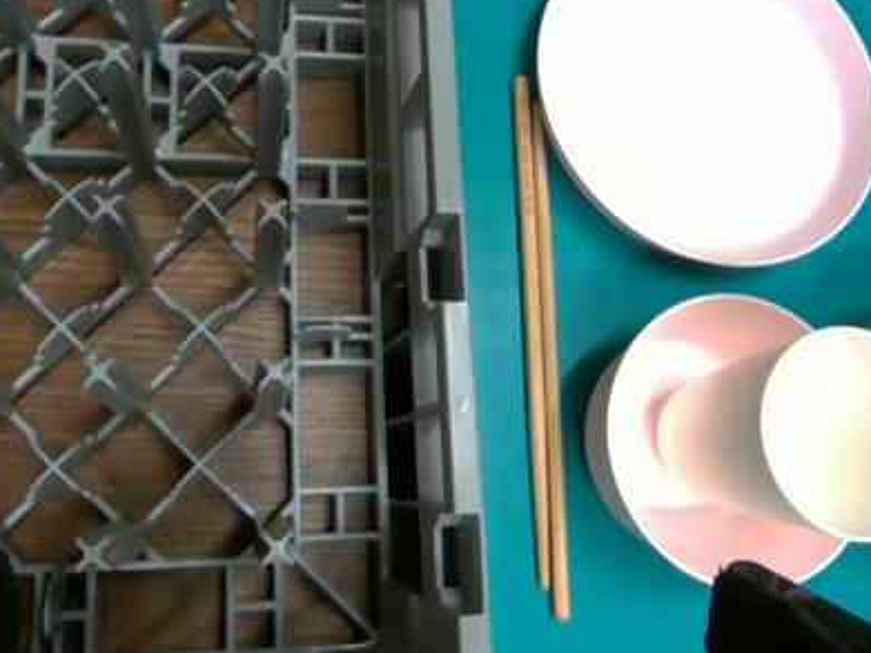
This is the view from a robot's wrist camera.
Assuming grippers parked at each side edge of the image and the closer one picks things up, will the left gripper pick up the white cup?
no

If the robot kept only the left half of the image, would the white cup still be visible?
no

